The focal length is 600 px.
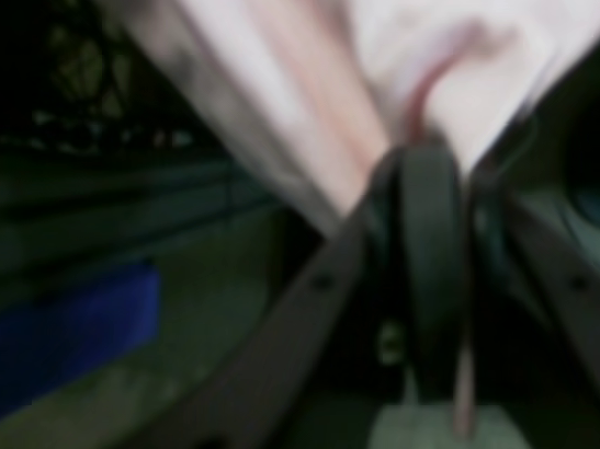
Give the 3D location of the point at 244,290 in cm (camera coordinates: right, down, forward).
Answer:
(-9.0, 11.9, 112.7)

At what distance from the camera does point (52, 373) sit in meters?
0.35

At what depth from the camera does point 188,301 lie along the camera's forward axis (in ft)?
3.81

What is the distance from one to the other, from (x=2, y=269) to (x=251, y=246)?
31.18 inches

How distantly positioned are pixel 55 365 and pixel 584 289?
323 millimetres

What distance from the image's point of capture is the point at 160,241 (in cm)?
45.8

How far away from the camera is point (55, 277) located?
1.167ft

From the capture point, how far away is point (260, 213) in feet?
2.12

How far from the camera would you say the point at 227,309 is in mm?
1141

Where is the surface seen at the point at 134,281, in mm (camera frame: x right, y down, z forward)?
(-98, 36, 412)

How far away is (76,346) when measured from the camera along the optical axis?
14.34 inches

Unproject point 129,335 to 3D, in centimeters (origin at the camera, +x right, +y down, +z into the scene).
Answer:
(-10.0, 6.9, 40.9)

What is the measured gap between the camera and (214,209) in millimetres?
537

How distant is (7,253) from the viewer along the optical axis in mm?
321
